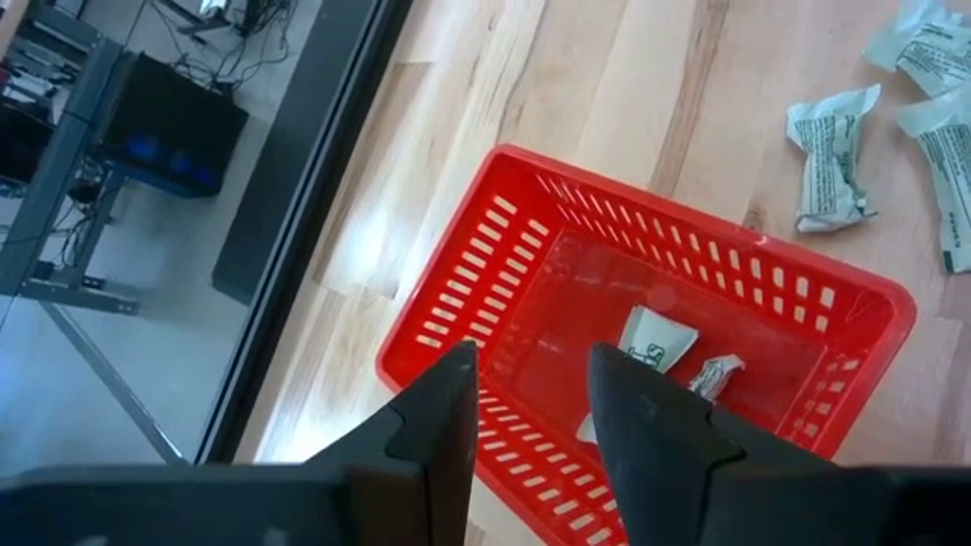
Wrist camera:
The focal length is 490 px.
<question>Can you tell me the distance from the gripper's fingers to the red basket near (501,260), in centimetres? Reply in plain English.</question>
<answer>The Euclidean distance from the gripper fingertips to the red basket near (501,260) is 12 cm.</answer>
